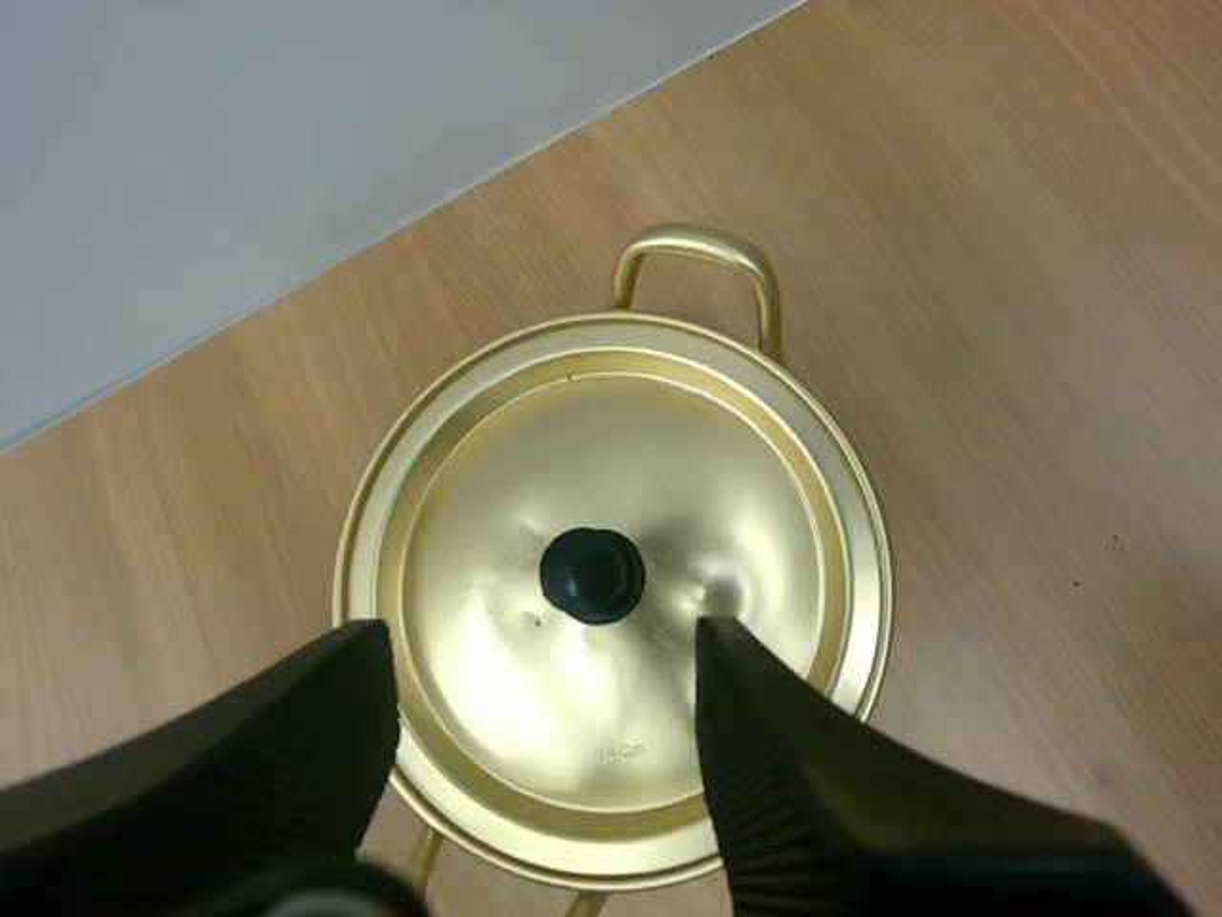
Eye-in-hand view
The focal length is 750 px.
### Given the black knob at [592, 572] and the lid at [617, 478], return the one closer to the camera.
black knob

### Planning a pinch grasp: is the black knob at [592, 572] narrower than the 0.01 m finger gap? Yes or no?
no

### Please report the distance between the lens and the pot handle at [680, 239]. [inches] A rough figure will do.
8

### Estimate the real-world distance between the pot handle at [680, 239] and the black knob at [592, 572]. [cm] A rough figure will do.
10

